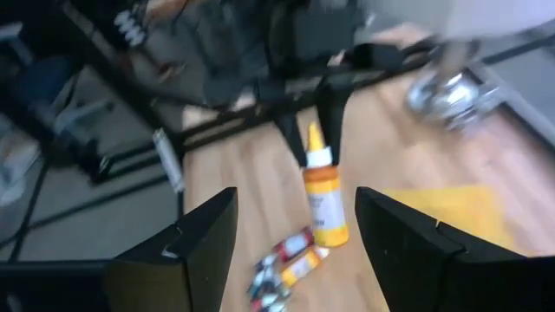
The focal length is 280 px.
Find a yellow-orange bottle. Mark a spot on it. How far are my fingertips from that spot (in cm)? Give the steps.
Where the fingertips would meet: pixel (303, 201), depth ≈ 10.9 cm
Yellow-orange bottle: pixel (321, 174), depth ≈ 25.7 cm
Forward = object depth - fingertip depth = 25.7 - 10.9 = 14.8 cm
Right of the fingertips ≈ 3.1 cm
Down from the fingertips ≈ 0.1 cm
Distance = √(forward² + right² + down²) = √(14.8² + 3.1² + 0.1²) = 15.1 cm
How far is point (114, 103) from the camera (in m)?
2.54
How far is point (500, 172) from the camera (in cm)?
51.4
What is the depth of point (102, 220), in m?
1.81
